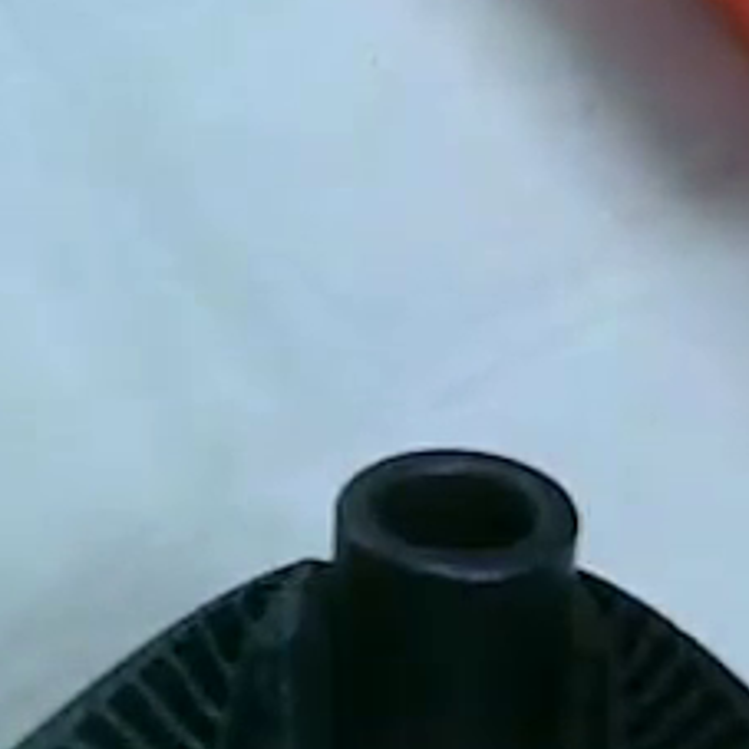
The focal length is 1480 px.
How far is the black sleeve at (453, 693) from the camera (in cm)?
12.5
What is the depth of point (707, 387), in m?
0.19
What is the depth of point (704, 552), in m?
0.18
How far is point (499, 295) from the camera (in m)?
0.20
